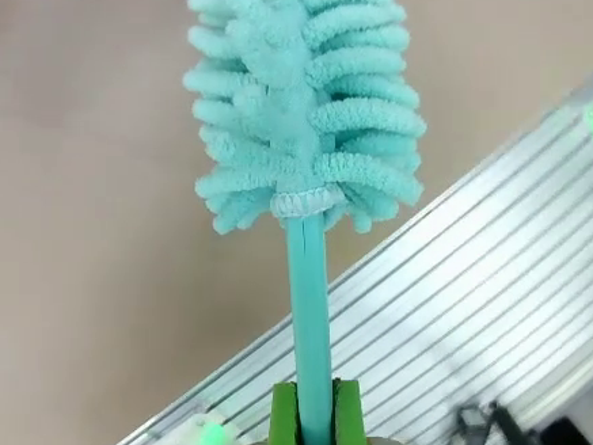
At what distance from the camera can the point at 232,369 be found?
572mm

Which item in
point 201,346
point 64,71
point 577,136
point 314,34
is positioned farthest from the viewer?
point 577,136

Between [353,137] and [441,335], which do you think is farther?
[441,335]

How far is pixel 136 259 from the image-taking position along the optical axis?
0.365 meters

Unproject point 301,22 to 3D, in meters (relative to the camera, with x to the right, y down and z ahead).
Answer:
(0.002, -0.049, 0.115)

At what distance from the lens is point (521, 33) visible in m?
0.346

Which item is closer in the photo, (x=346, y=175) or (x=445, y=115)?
(x=346, y=175)

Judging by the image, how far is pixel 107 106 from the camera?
32.8cm

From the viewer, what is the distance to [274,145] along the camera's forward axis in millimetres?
116

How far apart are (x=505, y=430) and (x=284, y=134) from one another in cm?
49.8

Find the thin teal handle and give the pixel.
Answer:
(312, 301)

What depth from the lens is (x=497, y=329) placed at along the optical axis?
1.976 ft

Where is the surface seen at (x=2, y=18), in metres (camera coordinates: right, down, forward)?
(-0.212, -0.155, 0.295)

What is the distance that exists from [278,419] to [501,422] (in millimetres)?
459

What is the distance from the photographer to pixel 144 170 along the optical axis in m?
0.345

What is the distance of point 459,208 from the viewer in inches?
21.36

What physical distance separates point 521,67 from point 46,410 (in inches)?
20.24

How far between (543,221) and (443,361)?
222mm
